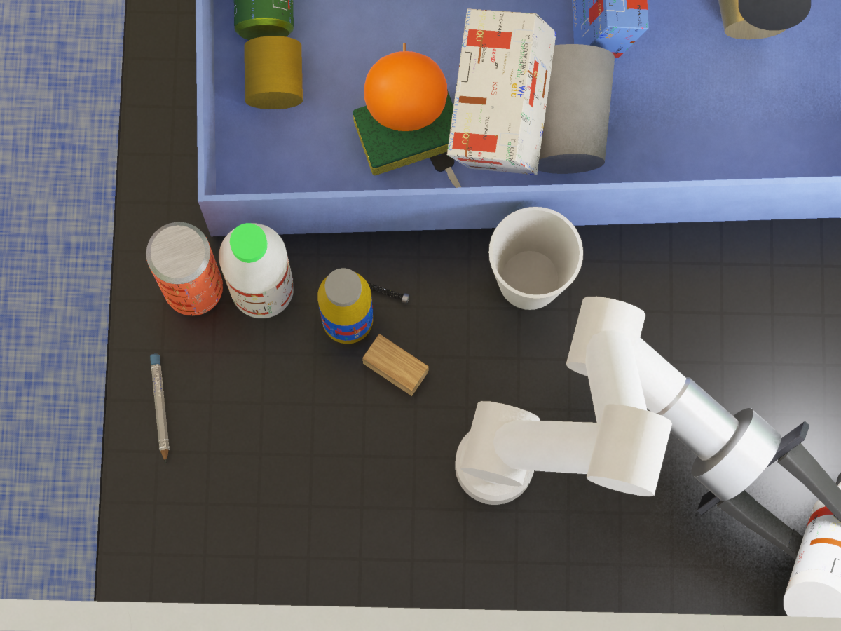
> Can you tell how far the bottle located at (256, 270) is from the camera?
5.9 feet
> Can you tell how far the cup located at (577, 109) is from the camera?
6.2 feet
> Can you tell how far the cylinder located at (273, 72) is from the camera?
6.3 feet
